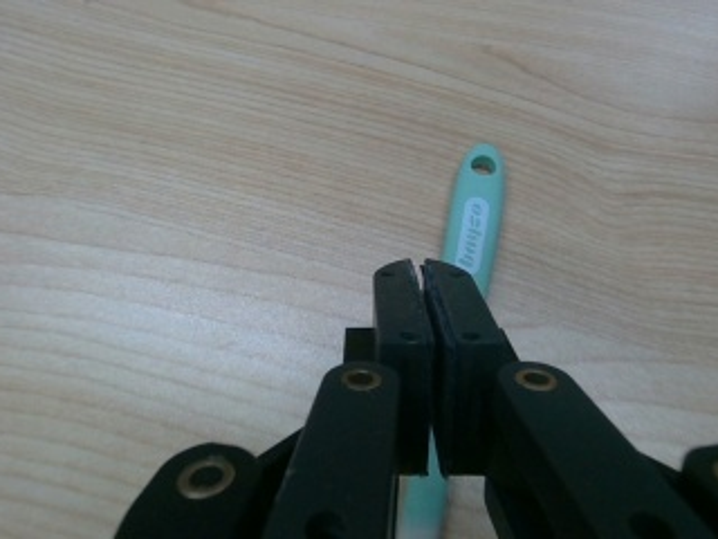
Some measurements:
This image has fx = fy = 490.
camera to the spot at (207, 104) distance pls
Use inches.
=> It's roughly 6.6 inches from the lens.
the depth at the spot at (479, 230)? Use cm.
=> Depth: 14.1 centimeters.
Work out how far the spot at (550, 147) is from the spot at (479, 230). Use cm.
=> Close to 4.2 centimeters.
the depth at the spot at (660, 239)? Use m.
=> 0.143 meters.
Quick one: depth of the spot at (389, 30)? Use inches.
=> I'd say 6.9 inches.
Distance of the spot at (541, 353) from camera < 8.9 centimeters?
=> No.
